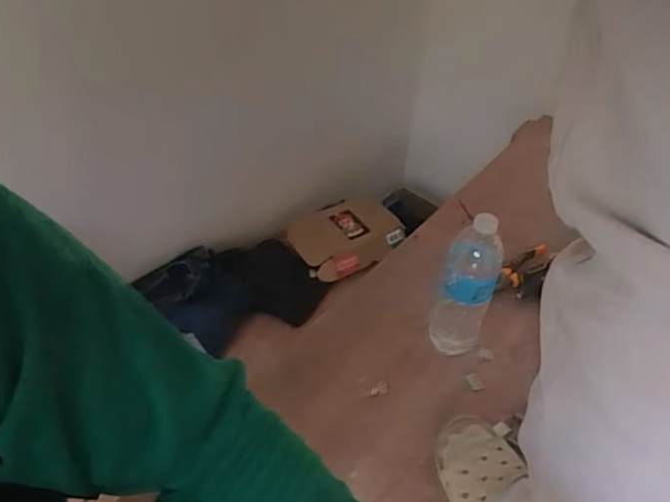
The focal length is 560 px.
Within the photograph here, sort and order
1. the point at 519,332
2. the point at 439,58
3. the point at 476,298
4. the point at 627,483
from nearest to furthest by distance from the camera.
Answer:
the point at 627,483, the point at 439,58, the point at 476,298, the point at 519,332

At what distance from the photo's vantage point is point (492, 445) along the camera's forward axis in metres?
0.727

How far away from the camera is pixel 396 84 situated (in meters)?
0.682

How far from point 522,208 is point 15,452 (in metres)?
1.039

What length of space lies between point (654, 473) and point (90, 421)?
355 millimetres

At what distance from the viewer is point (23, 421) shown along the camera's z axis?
0.259 meters

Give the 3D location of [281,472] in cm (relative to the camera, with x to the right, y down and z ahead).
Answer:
(-3.5, 14.5, 36.4)

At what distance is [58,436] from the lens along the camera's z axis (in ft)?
0.917

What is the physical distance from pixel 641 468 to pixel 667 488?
2.3 centimetres

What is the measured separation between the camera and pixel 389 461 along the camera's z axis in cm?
76.6

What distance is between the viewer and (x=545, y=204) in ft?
3.658

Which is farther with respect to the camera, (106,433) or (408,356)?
(408,356)

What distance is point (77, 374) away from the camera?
0.272m

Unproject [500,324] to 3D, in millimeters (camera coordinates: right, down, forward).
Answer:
(278, 124, 923)

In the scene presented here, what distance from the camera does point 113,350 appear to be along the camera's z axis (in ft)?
0.939

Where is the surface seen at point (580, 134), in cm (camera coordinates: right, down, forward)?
(14.6, -6.9, 32.8)

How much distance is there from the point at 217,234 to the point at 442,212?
0.620m

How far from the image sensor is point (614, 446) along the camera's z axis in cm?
37.0

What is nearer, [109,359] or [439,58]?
[109,359]

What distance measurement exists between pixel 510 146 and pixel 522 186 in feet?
0.632

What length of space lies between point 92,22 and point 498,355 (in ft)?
2.347

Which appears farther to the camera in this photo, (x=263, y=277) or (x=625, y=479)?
(x=263, y=277)

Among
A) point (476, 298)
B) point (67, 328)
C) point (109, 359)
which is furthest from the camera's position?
point (476, 298)
